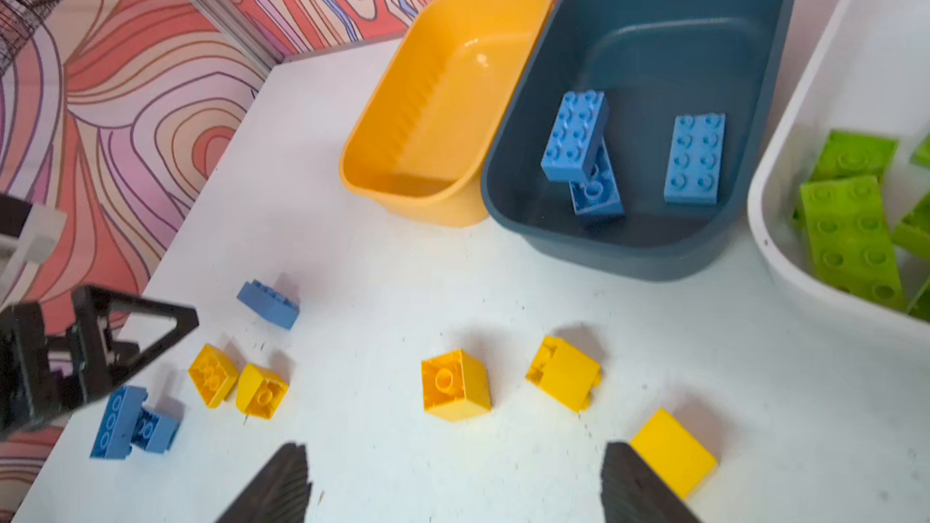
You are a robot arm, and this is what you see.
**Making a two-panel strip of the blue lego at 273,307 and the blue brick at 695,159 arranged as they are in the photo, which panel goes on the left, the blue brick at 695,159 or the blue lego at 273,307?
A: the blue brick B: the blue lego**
B: the blue lego

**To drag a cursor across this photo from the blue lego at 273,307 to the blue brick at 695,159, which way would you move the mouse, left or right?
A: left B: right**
B: right

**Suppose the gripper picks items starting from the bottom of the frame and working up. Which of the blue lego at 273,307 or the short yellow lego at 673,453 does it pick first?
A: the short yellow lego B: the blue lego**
A: the short yellow lego

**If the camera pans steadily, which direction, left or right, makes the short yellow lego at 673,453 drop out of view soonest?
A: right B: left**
B: left

